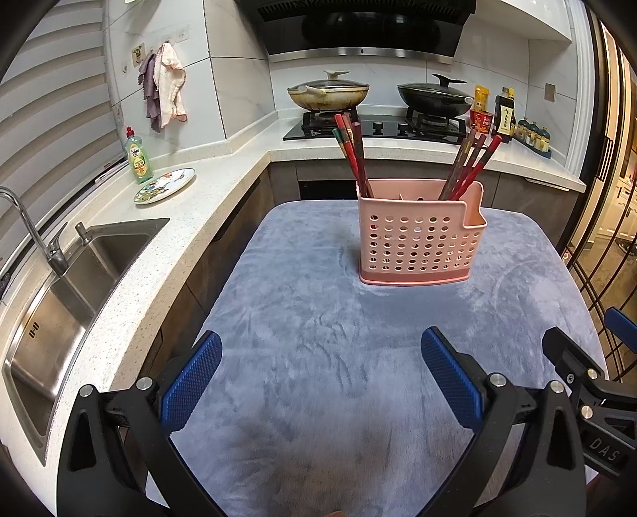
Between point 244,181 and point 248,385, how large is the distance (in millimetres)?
471

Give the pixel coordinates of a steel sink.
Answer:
[68, 295]

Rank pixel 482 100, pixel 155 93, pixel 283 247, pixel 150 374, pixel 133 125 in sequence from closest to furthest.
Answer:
pixel 150 374 → pixel 283 247 → pixel 155 93 → pixel 133 125 → pixel 482 100

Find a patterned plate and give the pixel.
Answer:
(165, 185)

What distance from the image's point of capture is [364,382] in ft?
0.842

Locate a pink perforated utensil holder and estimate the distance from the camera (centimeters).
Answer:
(422,241), 30.2 centimeters

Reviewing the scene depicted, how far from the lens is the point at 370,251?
331mm

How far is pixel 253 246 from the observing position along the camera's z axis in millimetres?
468

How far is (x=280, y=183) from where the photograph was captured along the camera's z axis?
79.5 centimetres

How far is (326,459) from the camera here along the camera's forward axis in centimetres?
19.1

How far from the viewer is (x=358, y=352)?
11.27 inches

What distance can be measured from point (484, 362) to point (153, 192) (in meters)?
0.821

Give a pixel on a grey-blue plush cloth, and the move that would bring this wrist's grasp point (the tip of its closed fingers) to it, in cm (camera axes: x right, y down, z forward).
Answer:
[319,337], offset (0.1, 6.9, 17.9)

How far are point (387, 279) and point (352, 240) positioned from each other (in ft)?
0.386

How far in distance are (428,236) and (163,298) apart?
38.8 cm

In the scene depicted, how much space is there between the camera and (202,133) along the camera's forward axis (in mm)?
684

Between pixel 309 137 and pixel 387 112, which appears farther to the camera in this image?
pixel 387 112

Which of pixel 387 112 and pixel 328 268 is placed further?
pixel 387 112

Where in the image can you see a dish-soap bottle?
(138, 157)

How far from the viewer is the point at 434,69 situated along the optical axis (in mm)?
842

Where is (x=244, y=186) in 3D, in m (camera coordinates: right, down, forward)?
(-0.185, -0.179, 0.571)

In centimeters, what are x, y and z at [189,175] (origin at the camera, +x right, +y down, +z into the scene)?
(-37.0, -23.4, 59.9)
